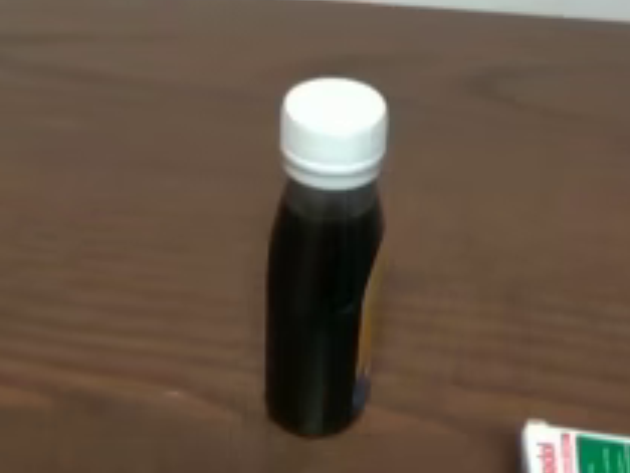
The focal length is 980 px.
Q1. What's the distance from my viewpoint to the spot at (535,396)? Tell me briefly.
A1. Estimated at 34.2 cm.

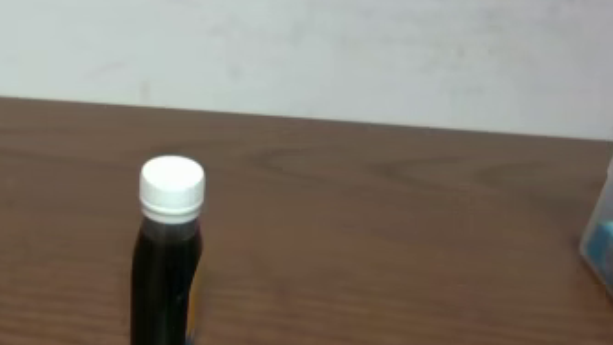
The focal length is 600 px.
Q2. What's the distance from my viewpoint to the spot at (593,66)? Tell me briefly.
A2. Estimated at 64.7 cm.

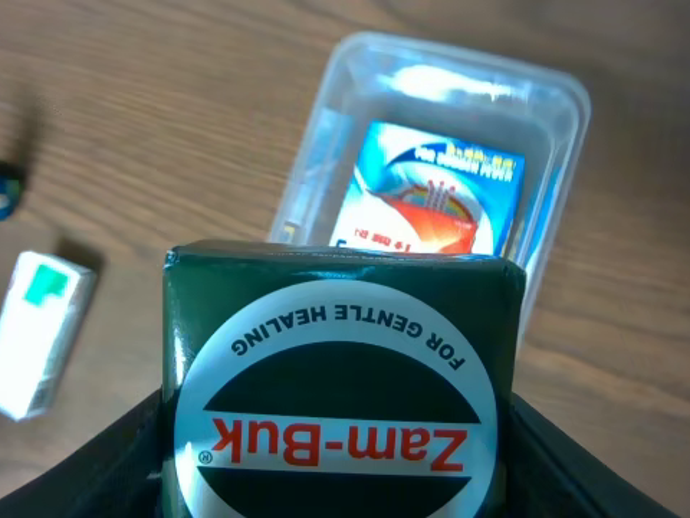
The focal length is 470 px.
Q3. What's the distance from my viewpoint to the spot at (227,474)? Tell me briefly.
A3. Estimated at 7.7 cm.

